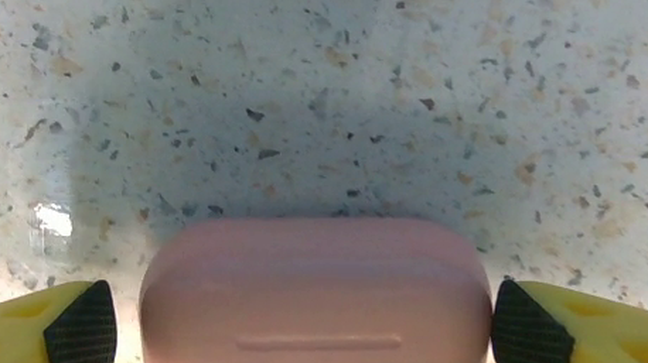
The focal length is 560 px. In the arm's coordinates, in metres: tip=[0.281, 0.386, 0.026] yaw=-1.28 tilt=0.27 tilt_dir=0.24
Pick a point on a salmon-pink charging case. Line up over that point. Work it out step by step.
Salmon-pink charging case: pixel (303, 328)
Spot straight below the gripper: (303, 309)
Gap right in the picture ≈ 0.000 m
Gap up in the picture ≈ 0.001 m
Picture right, in the arm's axes = (cos(yaw), sin(yaw)) = (cos(-1.28), sin(-1.28)) = (0.287, -0.958)
Picture up, in the arm's axes = (-sin(yaw), cos(yaw)) = (0.958, 0.287)
Move = gap right × picture right + gap up × picture up = 0.000 × (0.287, -0.958) + 0.001 × (0.958, 0.287) = (0.001, 0.000) m
Goal = tip + move = (0.281, 0.386) + (0.001, 0.000) = (0.282, 0.386) m
Length of the move = √(0.001² + 0.000²) = 0.001 m
Lined up before moving (within 0.02 m)? 0.001 < 0.02, so yes
